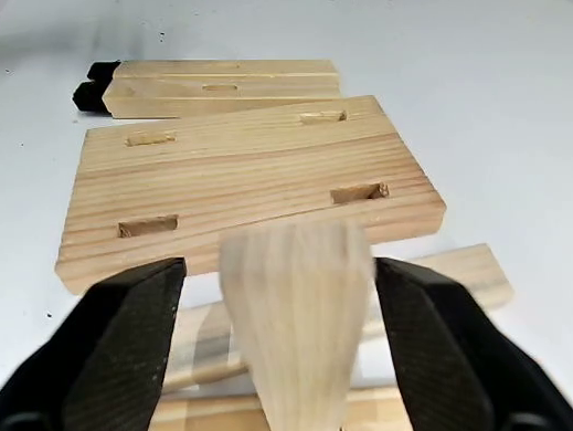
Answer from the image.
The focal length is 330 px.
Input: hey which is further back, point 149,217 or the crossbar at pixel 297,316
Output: point 149,217
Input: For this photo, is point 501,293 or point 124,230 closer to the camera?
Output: point 501,293
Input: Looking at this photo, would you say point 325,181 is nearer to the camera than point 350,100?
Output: yes
